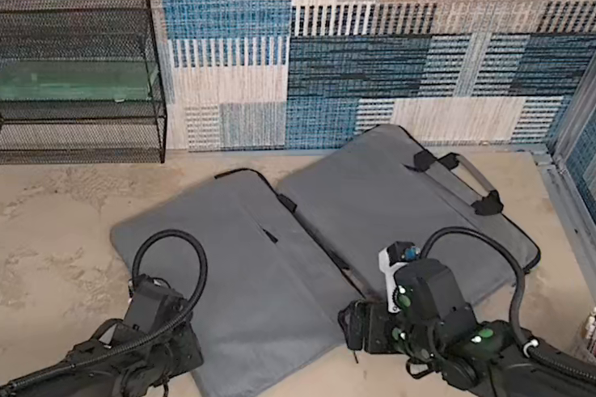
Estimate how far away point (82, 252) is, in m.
1.090
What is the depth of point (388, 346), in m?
0.803
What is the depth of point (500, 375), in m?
0.608
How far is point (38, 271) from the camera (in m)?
1.066
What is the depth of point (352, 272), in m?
1.035
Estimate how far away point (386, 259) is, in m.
0.830
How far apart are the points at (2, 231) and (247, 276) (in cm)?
46.6
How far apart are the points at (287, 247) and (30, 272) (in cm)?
45.0
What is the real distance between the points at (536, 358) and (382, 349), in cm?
23.2
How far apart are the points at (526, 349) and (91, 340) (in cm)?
47.2
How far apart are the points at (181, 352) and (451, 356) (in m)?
0.359
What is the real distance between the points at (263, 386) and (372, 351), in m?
0.188
